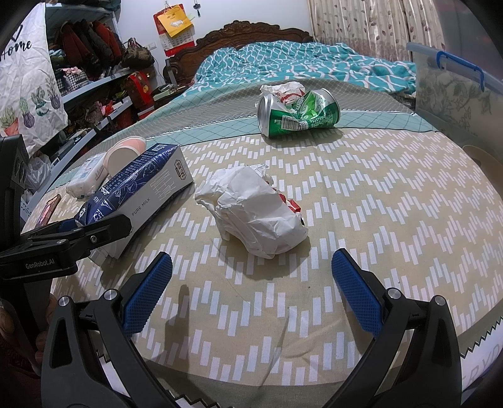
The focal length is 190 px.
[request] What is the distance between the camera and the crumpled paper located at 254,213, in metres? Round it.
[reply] 0.10 m.
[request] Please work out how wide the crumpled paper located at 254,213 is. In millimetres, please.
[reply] 63 mm.
